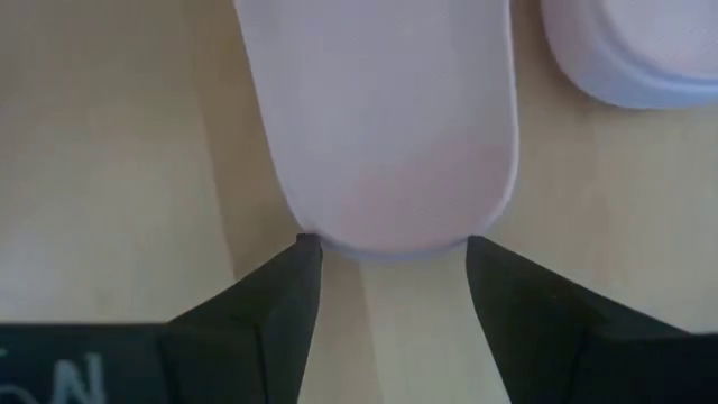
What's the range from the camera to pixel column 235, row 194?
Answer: 134 millimetres.
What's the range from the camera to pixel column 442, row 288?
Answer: 135 millimetres.
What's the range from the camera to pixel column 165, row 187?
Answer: 135 millimetres.
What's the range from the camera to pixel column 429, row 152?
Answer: 115 millimetres.
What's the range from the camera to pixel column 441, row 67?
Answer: 115 millimetres.
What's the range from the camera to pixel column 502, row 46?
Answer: 115 millimetres.
